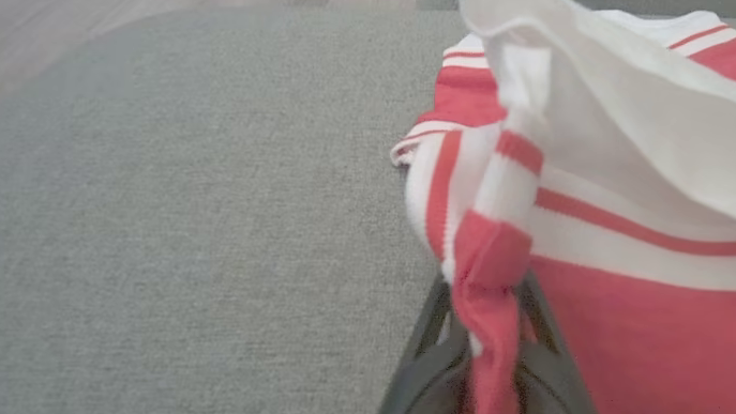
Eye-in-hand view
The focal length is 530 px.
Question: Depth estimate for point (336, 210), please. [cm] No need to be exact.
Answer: roughly 20 centimetres

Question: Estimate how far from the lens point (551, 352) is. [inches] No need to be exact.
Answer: roughly 3 inches

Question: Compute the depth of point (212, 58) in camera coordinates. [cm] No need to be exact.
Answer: roughly 31 centimetres

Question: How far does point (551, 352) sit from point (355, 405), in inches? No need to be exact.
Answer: roughly 3 inches

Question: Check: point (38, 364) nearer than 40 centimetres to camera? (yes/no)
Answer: yes

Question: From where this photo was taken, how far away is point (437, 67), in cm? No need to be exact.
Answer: roughly 27 centimetres

